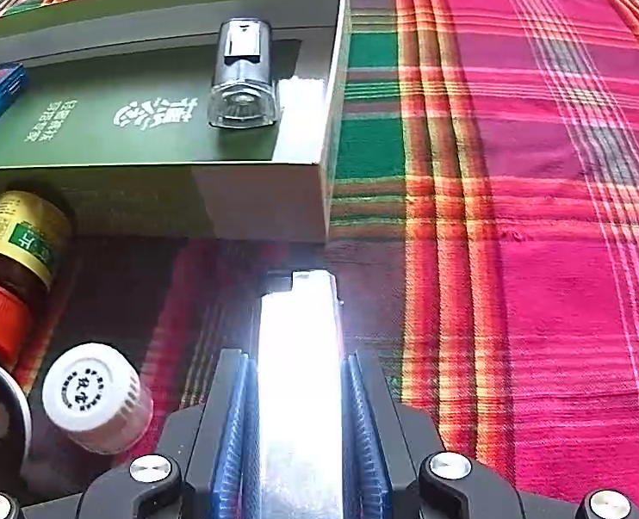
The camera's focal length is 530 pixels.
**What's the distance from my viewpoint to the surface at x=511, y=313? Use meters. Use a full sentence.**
Seen from the camera, the surface at x=511, y=313 lies at a depth of 0.150 meters.

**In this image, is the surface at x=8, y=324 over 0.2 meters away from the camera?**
Nope

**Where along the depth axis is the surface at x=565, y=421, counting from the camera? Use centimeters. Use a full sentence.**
The z-distance from the camera to the surface at x=565, y=421 is 12.8 centimeters.

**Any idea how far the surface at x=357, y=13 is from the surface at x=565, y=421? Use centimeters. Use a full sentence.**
Measured point to point, the surface at x=357, y=13 and the surface at x=565, y=421 are 23.6 centimeters apart.

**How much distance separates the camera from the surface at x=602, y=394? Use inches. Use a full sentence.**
From where the picture was taken, the surface at x=602, y=394 is about 5.1 inches away.

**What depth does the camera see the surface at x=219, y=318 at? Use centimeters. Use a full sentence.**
The range from the camera to the surface at x=219, y=318 is 15.9 centimeters.

